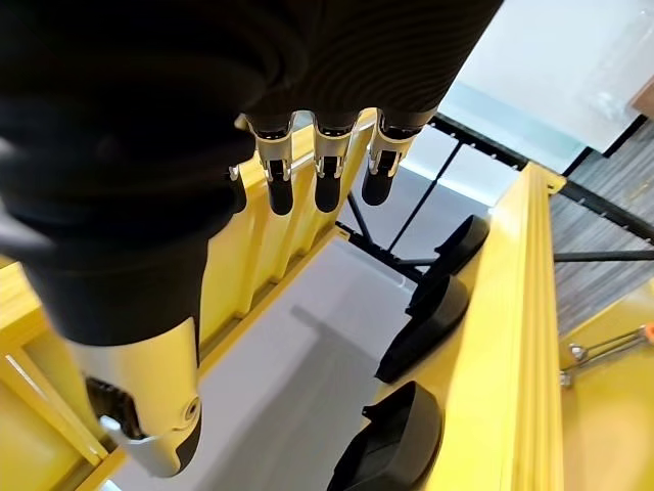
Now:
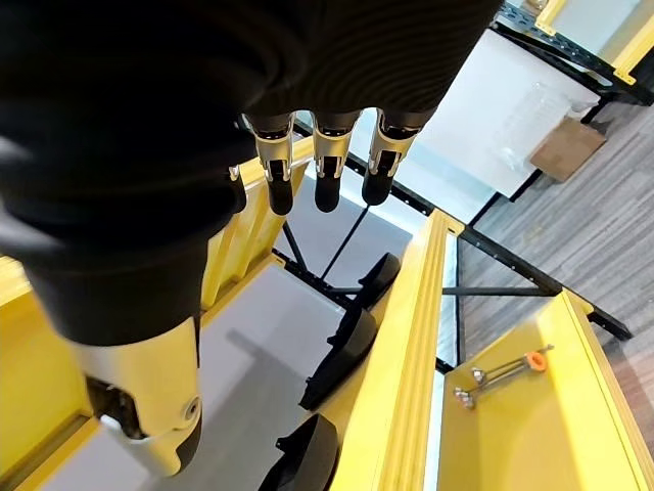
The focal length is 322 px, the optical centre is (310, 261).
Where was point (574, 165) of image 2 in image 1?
out of view
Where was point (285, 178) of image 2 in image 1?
on the gripper
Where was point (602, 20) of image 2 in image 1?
out of view
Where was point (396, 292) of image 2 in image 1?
[490, 257]
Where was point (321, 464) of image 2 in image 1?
[425, 433]
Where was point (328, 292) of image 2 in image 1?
[396, 264]
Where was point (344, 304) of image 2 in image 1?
[414, 276]
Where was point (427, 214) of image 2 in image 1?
[519, 169]
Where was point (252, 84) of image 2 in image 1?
on the gripper
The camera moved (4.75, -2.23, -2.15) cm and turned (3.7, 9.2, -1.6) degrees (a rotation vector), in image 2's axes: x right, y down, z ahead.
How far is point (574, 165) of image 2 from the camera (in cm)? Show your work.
In image 1: out of view, so can't triangulate
Depth by eye ≈ 134.0 cm
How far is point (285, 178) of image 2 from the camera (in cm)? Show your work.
In image 1: it moves with the camera, so can't triangulate
Depth by eye ≈ 16.7 cm
